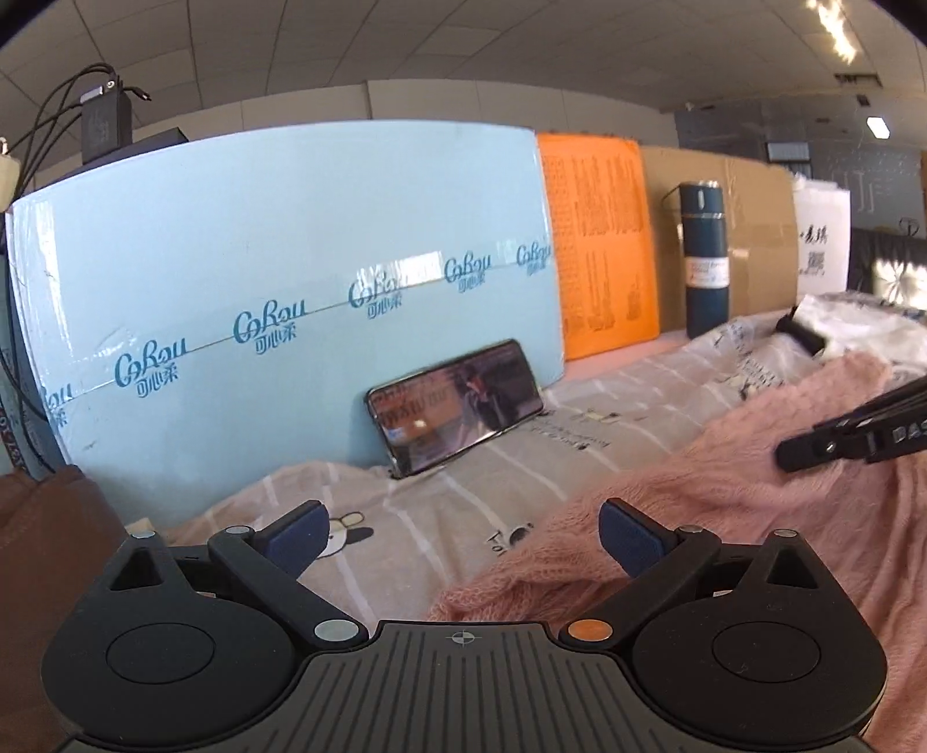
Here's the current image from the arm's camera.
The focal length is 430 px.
**Question:** Which is closest to the camera between the orange board near (603, 244) and the pale blue box near (260, 260)?
**Answer:** pale blue box

**Question:** how wide the phone near (459, 405) is (centimetres)? Just the number.
**Answer:** 7.3

**Question:** the depth at the grey cartoon-print sheet near (464, 463) (centimetres)? Just the number.
**Answer:** 32.3

